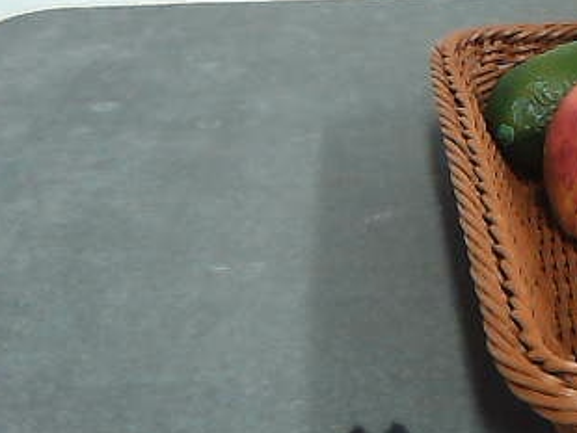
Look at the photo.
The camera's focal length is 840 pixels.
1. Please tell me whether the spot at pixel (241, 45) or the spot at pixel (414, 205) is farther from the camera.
The spot at pixel (241, 45)
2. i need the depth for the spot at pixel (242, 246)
15.5 inches
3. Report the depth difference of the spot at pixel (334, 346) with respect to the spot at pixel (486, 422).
1.7 inches
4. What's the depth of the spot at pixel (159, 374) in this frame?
12.6 inches
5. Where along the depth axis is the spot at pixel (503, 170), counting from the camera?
15.0 inches
